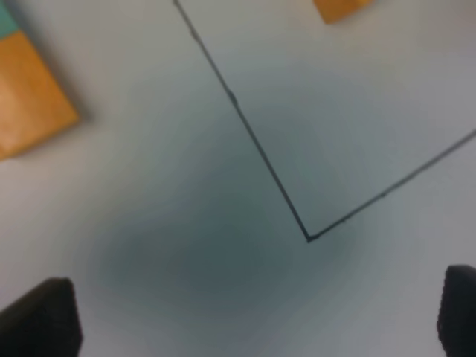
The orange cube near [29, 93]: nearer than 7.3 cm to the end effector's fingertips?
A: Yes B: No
B: No
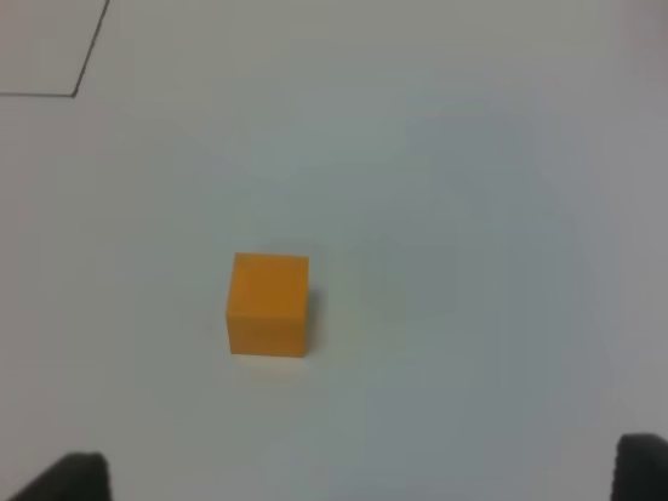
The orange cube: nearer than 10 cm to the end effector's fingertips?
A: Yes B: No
B: No
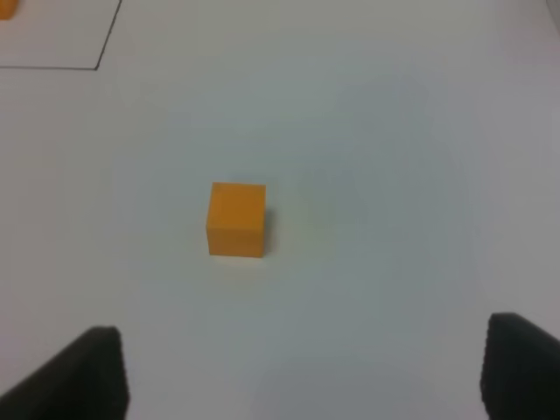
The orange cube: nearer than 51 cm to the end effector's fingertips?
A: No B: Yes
B: Yes
